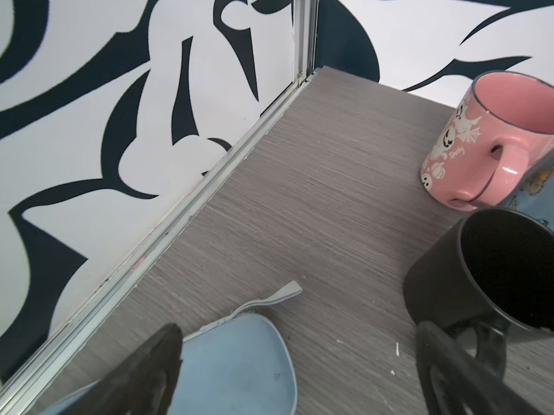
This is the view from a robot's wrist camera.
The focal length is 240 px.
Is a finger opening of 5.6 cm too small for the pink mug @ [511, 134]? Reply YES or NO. YES
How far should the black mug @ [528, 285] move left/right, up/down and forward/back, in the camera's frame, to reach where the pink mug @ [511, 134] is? left by 0.3 cm, then up by 11.3 cm, then forward by 1.1 cm
